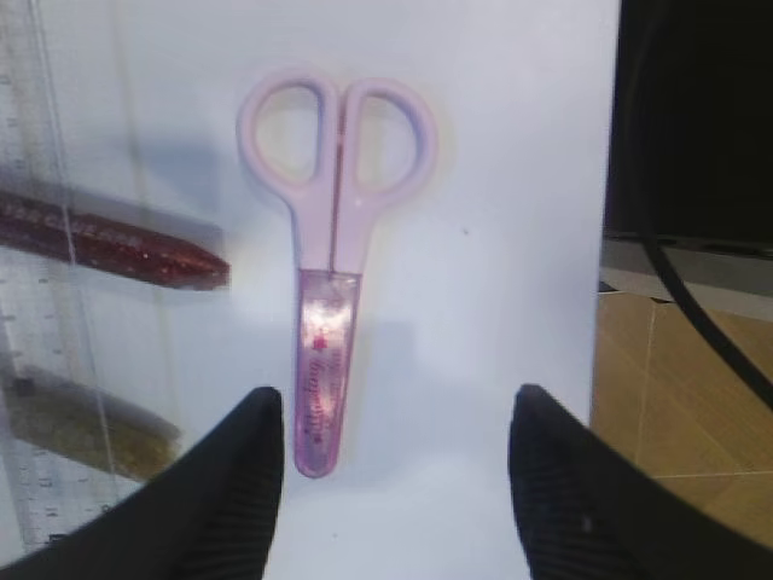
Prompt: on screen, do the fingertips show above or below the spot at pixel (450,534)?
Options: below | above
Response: above

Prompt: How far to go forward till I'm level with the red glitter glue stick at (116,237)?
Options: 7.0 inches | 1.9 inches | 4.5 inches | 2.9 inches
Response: 1.9 inches

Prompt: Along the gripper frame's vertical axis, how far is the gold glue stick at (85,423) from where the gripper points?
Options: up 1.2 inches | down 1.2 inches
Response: down 1.2 inches

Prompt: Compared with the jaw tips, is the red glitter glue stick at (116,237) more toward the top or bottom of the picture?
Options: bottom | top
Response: top

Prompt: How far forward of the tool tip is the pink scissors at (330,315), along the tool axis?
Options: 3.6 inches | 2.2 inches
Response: 2.2 inches

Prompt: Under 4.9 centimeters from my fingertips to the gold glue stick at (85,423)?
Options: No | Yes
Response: No

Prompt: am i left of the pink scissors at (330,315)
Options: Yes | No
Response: No

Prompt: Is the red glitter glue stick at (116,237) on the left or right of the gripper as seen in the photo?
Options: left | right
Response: left

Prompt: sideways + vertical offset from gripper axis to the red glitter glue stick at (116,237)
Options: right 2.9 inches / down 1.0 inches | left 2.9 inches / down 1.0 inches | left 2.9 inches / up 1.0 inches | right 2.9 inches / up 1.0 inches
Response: left 2.9 inches / up 1.0 inches

